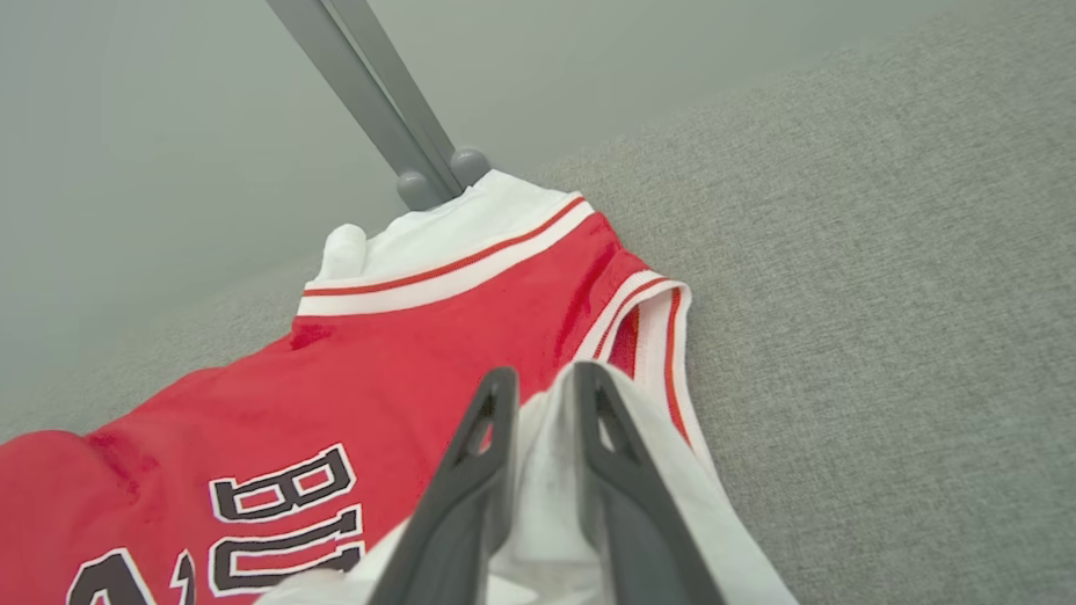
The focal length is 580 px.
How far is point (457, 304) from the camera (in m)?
0.261
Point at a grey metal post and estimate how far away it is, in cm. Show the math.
Location: (340, 36)
Endpoints: (316, 69), (380, 24)
Size in pixels = √((380 − 316)² + (69 − 24)²) = 78 px
Actual size ≈ 7.6 cm
Depth = focal length × actual size ÷ size in pixels = 580 × 7.6 ÷ 78 = 56.5 cm
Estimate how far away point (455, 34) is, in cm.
52.5
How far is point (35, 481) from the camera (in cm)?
29.8
